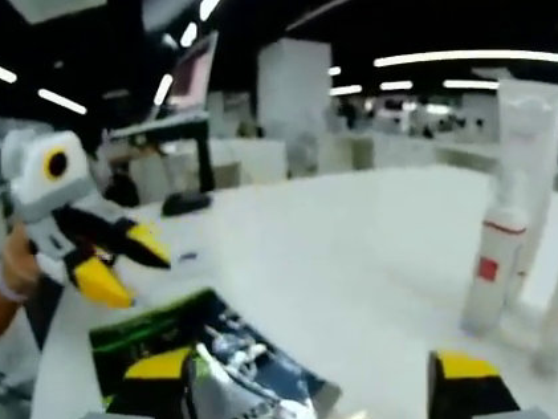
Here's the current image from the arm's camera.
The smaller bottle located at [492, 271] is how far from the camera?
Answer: About 5.4 in from the camera.
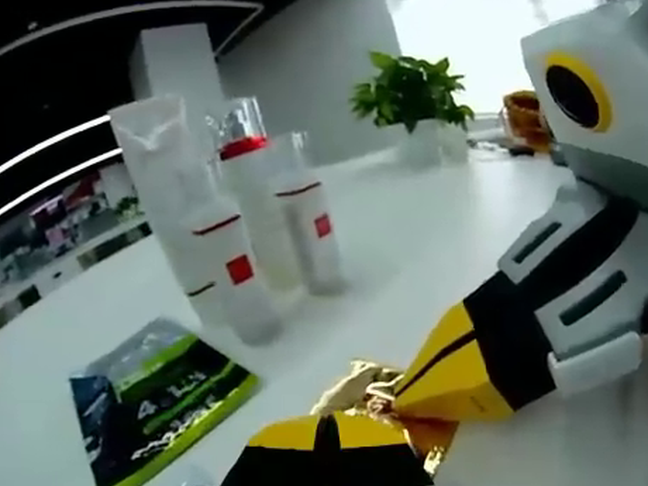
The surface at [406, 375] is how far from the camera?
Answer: About 4.4 in from the camera.
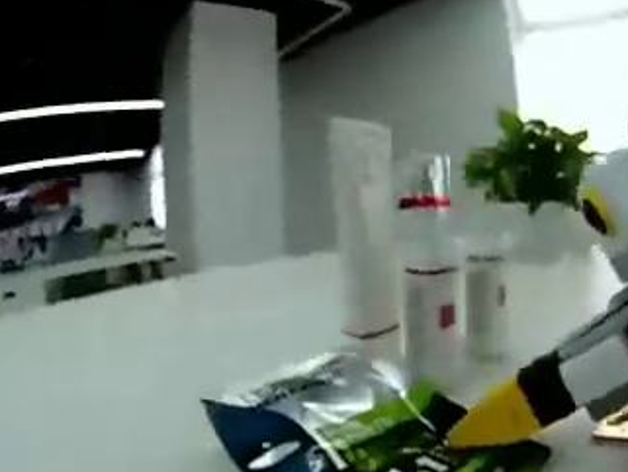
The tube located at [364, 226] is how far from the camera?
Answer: About 11.3 in from the camera.
